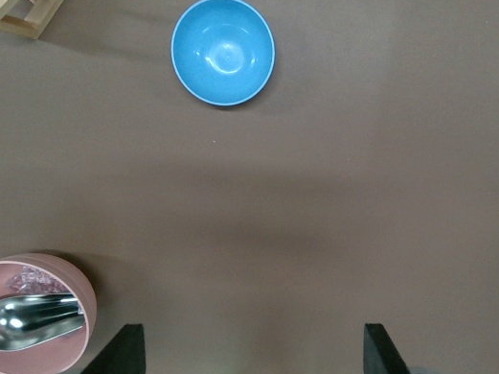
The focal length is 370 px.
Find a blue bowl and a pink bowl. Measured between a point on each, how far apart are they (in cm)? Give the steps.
Blue bowl: pixel (223, 52), depth ≈ 51.5 cm
Pink bowl: pixel (49, 359), depth ≈ 57.3 cm
Difference across the image ≈ 53.4 cm
Depth difference = 57.3 − 51.5 = 5.8 cm
Distance = √(difference across the image² + depth difference²) = √(53.4² + 5.8²) = 53.7 cm
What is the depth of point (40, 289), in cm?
59.2
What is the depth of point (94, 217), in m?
0.59
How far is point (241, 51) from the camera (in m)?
0.51
